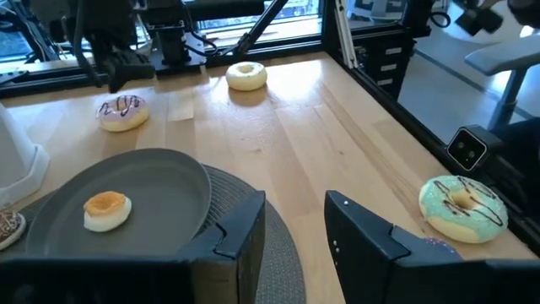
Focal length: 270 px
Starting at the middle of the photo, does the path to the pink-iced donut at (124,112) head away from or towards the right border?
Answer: Away from.
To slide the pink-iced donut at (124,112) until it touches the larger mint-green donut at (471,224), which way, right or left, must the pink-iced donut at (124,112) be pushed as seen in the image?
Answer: Right.
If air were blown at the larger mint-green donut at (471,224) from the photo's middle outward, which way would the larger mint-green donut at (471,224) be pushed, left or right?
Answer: Right.
